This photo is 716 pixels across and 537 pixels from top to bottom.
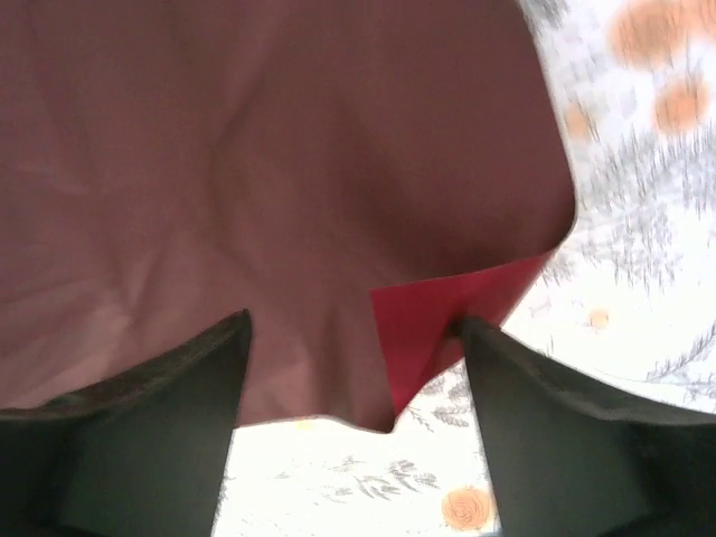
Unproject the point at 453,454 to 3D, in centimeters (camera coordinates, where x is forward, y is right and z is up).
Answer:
(24.7, 5.3, -10.6)

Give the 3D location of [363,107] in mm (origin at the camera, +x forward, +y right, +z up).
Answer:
(225, 1, 81)

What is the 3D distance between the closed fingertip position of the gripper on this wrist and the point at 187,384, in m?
0.065

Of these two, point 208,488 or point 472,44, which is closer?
point 208,488

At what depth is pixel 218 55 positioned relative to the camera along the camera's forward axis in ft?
0.735

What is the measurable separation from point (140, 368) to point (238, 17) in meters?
0.203

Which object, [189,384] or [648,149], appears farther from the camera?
[648,149]

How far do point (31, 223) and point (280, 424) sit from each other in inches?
7.66

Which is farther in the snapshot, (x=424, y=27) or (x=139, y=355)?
(x=139, y=355)

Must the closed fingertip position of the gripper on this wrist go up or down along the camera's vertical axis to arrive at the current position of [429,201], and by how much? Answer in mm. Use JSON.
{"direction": "up", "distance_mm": 52}

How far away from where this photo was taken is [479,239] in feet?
0.733

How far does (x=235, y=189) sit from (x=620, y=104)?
0.197 m

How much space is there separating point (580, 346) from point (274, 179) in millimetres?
182

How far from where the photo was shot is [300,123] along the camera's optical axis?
0.760 feet

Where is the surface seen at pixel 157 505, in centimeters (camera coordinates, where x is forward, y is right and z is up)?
(8.3, -3.8, -4.5)

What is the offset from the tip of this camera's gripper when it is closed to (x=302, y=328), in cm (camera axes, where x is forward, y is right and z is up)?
(9.8, -3.1, -1.5)

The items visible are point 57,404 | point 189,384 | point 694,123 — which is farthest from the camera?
point 694,123

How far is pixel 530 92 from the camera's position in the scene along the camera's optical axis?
0.213 metres

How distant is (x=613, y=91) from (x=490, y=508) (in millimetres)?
230

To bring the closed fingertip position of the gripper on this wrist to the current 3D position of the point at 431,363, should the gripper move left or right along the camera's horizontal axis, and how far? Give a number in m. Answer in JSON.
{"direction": "right", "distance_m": 0.028}

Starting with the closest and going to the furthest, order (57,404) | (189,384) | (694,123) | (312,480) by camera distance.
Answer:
(57,404)
(189,384)
(694,123)
(312,480)

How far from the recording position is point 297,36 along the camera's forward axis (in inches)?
8.87

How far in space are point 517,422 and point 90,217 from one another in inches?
10.40

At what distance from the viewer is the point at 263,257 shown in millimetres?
243

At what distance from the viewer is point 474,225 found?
223 mm

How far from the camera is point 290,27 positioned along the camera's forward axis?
0.739 ft

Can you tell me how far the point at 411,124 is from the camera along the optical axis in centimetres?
22.3
